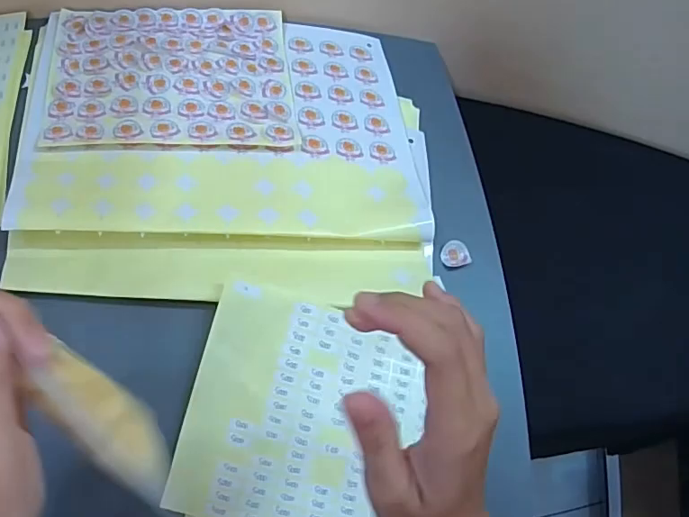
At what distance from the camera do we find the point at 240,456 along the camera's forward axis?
1.147 ft

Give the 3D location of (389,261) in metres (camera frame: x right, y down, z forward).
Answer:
(0.036, 0.002, 0.441)

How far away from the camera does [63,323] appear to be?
0.336 metres

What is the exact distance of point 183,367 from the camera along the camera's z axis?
13.82 inches

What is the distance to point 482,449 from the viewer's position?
214mm

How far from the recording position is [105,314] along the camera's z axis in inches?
13.71

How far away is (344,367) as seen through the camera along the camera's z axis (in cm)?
39.7

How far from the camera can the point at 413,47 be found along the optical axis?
57.0cm

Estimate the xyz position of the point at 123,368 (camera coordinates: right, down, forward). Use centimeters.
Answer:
(-14.5, 7.2, 34.0)

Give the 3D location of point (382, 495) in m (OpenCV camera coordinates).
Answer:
(0.019, 0.092, 0.207)

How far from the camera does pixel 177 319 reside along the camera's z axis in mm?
360

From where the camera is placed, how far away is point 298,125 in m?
0.464
